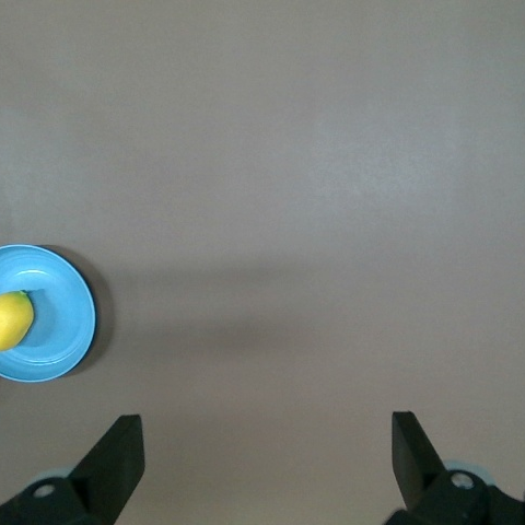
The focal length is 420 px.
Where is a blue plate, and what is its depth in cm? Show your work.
Pixel: (59, 328)
Edge pixels: (25, 245), (25, 382)
Span in the image = 382 − 245 = 137 px
Actual span ≈ 20.2 cm
Distance from the camera = focal length × actual span ÷ span in the image = 420 × 20.2 ÷ 137 = 61.9 cm
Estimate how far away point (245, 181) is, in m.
0.588
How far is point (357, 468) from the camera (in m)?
0.639
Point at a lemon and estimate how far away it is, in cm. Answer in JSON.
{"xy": [2, 321], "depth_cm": 56.2}
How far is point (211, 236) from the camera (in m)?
0.599
